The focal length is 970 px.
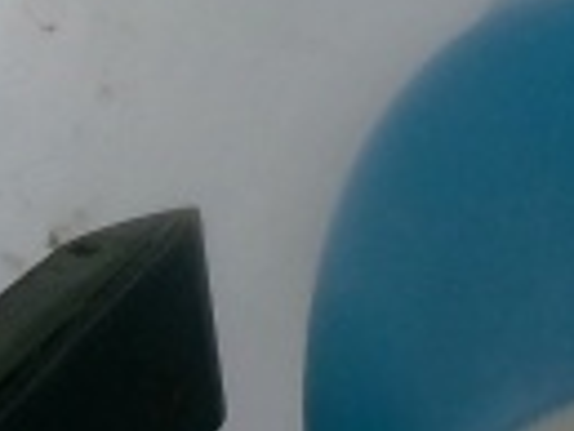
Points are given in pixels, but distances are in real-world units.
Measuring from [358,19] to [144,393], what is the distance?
0.15m

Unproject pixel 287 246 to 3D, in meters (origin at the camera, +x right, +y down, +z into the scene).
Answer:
(0.001, 0.008, 0.245)

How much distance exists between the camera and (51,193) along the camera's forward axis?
0.26 meters

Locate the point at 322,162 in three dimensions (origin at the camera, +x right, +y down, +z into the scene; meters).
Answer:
(0.009, -0.013, 0.237)

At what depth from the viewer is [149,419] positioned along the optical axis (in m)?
0.09

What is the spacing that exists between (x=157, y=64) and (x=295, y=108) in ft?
0.11

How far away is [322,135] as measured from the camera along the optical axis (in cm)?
23.5

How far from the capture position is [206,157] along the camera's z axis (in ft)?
0.80

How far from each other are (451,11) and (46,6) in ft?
0.31

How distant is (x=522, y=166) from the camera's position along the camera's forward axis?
2.40 inches

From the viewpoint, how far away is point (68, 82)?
0.816 feet

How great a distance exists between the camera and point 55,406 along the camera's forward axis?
0.254 ft

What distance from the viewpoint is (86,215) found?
0.26m

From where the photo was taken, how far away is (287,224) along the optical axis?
243mm

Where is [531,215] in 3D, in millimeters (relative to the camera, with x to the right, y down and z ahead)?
(15, 0, 58)
